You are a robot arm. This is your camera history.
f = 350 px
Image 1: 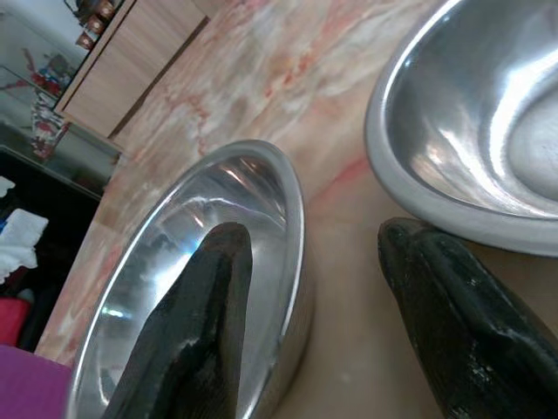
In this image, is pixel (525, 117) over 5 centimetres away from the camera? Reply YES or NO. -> YES
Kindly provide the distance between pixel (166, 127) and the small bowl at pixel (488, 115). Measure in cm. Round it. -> 50 centimetres
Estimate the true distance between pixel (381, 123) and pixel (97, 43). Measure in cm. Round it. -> 111 centimetres
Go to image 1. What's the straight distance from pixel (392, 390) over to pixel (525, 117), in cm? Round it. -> 10 centimetres
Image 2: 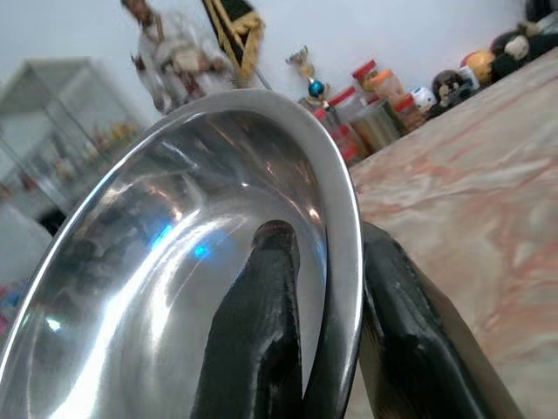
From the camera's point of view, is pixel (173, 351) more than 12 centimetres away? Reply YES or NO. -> YES
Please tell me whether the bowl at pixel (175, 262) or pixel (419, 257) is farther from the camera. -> Pixel (419, 257)
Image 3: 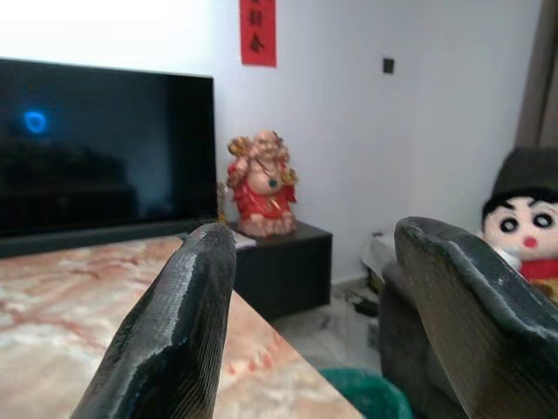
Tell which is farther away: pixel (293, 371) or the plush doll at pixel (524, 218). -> The plush doll at pixel (524, 218)
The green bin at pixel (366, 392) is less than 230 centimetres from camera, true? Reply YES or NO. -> YES
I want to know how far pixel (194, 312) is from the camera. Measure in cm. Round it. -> 6 centimetres
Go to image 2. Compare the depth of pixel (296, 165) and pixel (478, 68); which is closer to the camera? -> Pixel (296, 165)
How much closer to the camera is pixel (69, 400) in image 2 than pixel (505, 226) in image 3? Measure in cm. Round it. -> 93 centimetres
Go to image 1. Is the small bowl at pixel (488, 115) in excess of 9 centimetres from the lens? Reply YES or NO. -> YES
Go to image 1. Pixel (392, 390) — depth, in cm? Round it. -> 10 centimetres
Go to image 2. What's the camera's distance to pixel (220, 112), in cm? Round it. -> 14 centimetres
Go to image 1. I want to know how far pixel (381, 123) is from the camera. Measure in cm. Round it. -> 11 centimetres
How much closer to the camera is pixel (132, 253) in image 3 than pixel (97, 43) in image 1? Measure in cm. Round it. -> 21 centimetres
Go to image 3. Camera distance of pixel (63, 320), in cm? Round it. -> 47 centimetres
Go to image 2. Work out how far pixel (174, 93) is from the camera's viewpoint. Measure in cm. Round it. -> 130 centimetres
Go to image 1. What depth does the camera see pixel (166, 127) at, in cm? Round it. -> 54 centimetres
